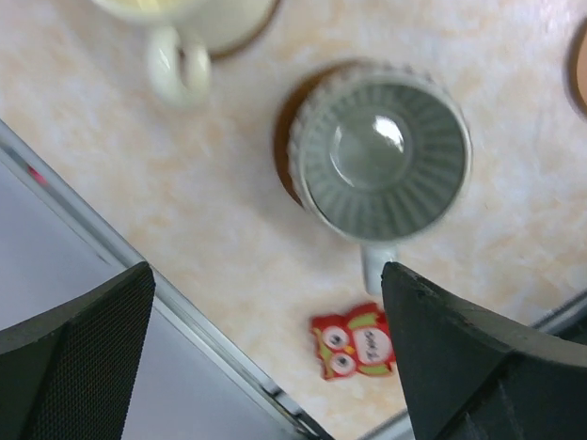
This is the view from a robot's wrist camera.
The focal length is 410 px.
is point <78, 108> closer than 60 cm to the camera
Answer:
yes
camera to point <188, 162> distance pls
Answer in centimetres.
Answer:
roughly 30.2 cm
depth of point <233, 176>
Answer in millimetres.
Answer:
roughly 302 mm
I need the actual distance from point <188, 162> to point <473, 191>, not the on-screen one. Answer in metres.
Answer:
roughly 0.206 m
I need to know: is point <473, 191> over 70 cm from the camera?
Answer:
no
